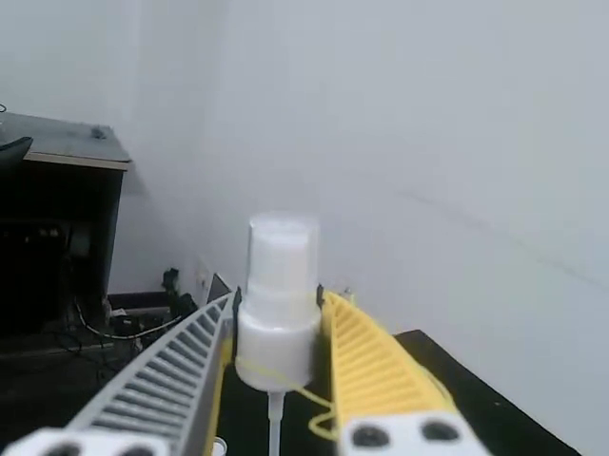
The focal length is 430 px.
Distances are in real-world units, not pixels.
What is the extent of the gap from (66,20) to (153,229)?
94.7cm

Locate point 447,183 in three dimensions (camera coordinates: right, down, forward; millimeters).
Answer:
(273, -67, 767)

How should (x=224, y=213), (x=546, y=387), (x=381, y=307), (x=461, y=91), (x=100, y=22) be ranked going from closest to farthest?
(x=546, y=387), (x=461, y=91), (x=381, y=307), (x=224, y=213), (x=100, y=22)

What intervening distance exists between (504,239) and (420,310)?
21.7 cm

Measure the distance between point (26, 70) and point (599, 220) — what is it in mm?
2107

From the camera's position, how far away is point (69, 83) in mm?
1900

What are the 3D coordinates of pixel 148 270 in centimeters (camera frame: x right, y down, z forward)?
(-66.9, 22.5, 201.1)

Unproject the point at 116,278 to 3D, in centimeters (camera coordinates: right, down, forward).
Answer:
(-82.2, 26.5, 202.2)

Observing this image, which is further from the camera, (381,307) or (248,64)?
(248,64)

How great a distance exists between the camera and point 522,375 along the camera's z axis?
67.0cm

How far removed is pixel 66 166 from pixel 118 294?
646 mm

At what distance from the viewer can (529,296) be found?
0.659m

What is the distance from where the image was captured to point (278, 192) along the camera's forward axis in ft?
3.963

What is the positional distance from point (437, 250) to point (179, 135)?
1249 millimetres

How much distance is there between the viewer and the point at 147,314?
1.991 metres

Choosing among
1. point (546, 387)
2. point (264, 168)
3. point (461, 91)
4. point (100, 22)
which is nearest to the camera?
point (546, 387)

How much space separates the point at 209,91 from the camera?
1.521 meters

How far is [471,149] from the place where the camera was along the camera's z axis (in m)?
0.728

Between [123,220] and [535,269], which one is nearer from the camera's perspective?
[535,269]

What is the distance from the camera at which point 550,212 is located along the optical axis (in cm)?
63.2

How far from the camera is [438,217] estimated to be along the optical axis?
0.787 meters

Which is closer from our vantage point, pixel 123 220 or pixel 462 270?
pixel 462 270

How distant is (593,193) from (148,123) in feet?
5.930
